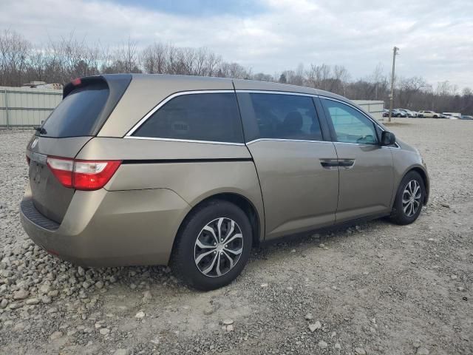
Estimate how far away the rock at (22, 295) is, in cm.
304.1
